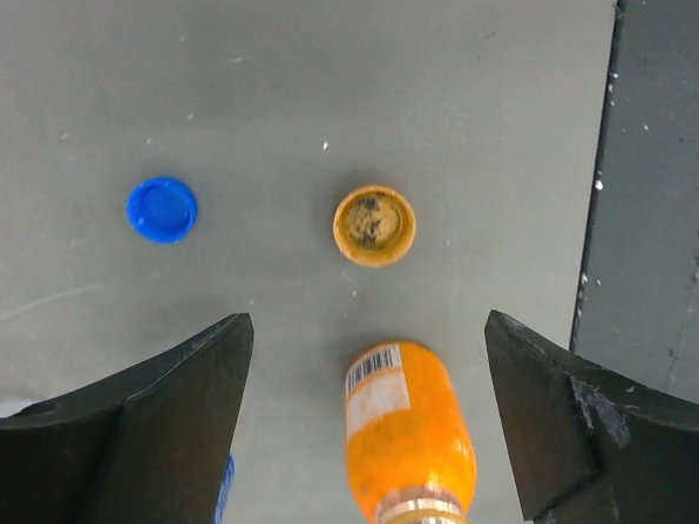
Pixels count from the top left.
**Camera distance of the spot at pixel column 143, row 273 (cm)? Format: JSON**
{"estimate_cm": 24.7}

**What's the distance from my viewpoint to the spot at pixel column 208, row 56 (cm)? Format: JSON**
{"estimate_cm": 20.3}

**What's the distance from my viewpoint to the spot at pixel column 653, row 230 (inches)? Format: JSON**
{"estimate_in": 9.3}

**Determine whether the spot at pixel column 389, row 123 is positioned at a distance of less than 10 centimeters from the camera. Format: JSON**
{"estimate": false}

